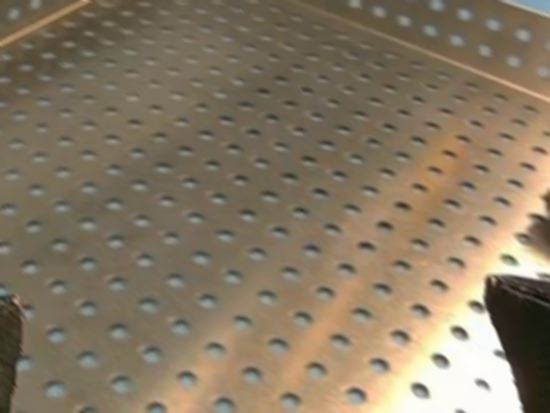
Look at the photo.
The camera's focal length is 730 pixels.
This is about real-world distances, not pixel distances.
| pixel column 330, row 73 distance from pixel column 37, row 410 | 23 centimeters |
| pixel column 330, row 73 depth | 39 centimeters |
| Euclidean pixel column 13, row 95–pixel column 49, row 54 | 4 centimeters |
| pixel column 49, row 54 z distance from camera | 37 centimeters |
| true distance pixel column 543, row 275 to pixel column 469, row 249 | 3 centimeters |
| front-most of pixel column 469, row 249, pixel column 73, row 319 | pixel column 73, row 319 |
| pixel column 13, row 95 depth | 34 centimeters |
